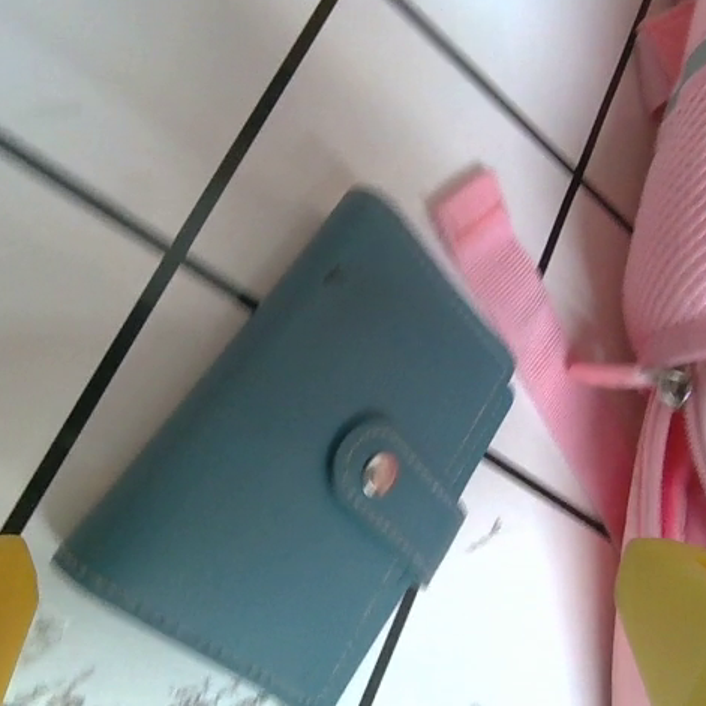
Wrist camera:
Prompt: If this photo were flipped left-to-right, would the pink strap at x=501, y=270 appear to the left or right of the blue-green wallet at x=291, y=543?
Response: left

Prompt: Hand placement for shoving the pink strap at x=501, y=270 away from the gripper: right or left side of it, from the camera's view?
Response: left

Prompt: If you slide a card upward over the picture from the bottom, which of the blue-green wallet at x=291, y=543 or the pink strap at x=501, y=270 disappears later?
Response: the pink strap

Prompt: Pushing a blind up over this picture from the bottom, which disappears first: the blue-green wallet at x=291, y=543 or the pink strap at x=501, y=270?
Response: the blue-green wallet

